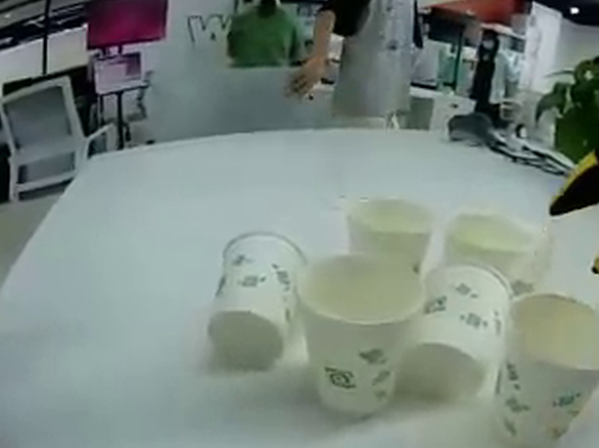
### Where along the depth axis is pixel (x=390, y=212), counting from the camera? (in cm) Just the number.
34.3

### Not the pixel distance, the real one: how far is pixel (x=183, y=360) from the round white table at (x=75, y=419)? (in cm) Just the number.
9.8

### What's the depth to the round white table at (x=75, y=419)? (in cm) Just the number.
24.0

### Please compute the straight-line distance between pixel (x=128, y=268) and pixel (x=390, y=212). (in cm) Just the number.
28.9

